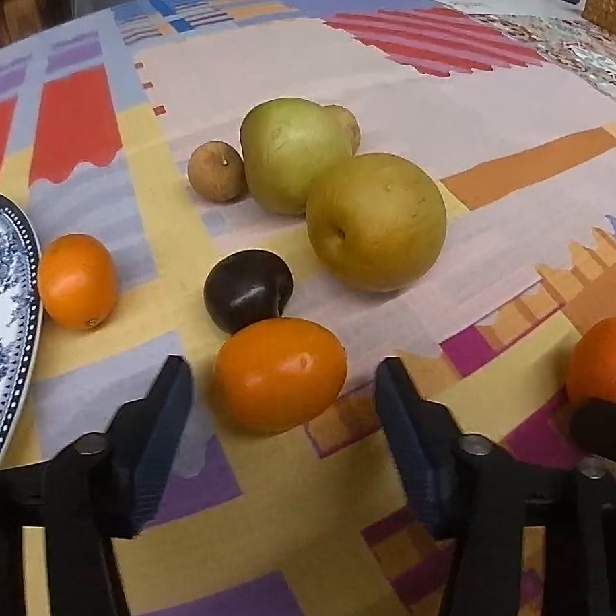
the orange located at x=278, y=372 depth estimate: 10 cm.
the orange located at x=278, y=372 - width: 4 cm.
